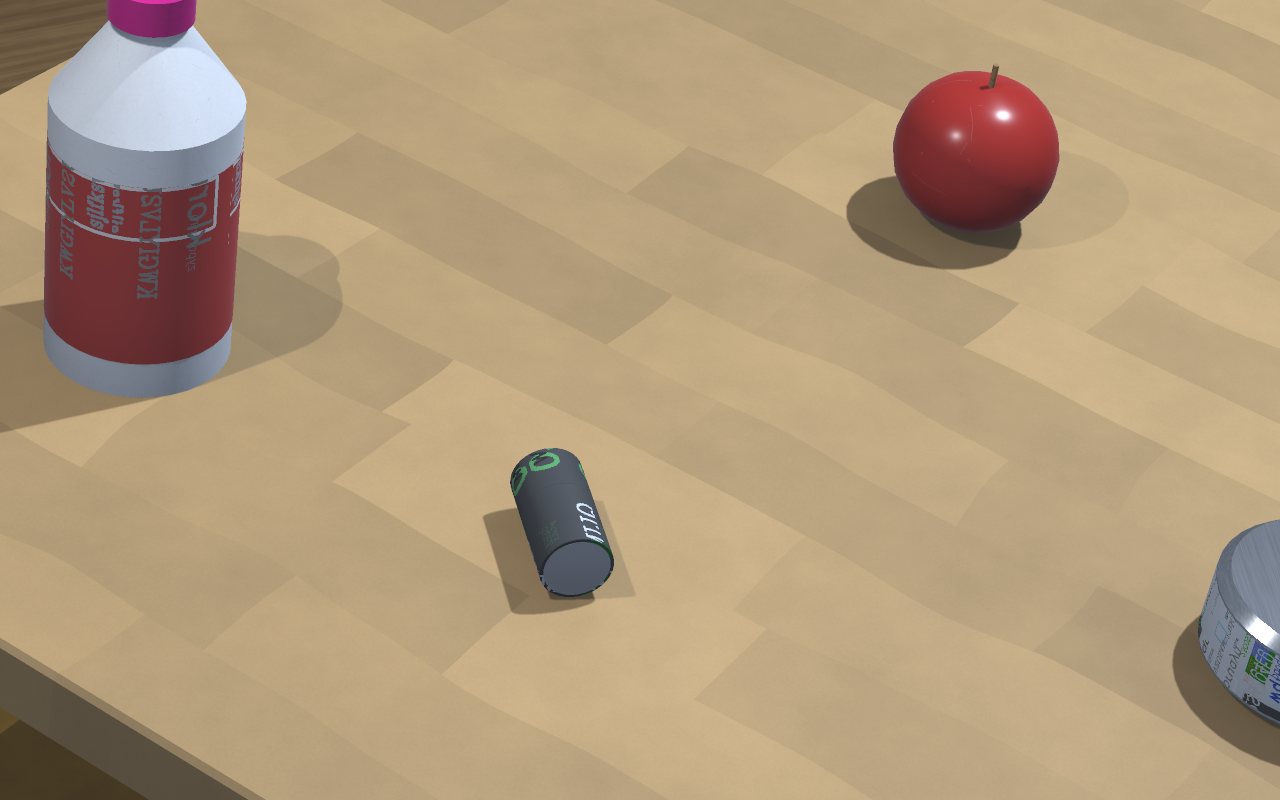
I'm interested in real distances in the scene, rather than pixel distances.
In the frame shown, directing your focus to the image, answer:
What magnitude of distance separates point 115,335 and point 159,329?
0.016 m

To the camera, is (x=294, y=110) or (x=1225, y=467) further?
(x=294, y=110)

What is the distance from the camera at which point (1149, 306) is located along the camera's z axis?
1216 millimetres

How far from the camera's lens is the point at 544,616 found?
1014 millimetres

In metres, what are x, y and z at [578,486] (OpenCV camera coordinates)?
(-0.021, 0.030, 1.033)

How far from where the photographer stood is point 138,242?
1039 mm

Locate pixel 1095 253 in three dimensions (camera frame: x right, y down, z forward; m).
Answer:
(0.189, -0.061, 1.242)

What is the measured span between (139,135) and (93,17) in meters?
1.237

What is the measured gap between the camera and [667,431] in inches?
43.54

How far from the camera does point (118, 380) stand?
1075 mm

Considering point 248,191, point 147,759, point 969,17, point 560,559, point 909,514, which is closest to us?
point 147,759

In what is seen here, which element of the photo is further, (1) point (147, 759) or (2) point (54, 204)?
(2) point (54, 204)

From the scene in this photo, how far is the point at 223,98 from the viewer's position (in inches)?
40.72

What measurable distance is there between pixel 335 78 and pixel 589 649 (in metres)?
0.364

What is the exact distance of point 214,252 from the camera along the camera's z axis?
1.059m

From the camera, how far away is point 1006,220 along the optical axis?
48.03 inches

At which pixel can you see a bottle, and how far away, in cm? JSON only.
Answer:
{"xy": [142, 205], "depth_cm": 103.0}

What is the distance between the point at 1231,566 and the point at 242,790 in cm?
34.7
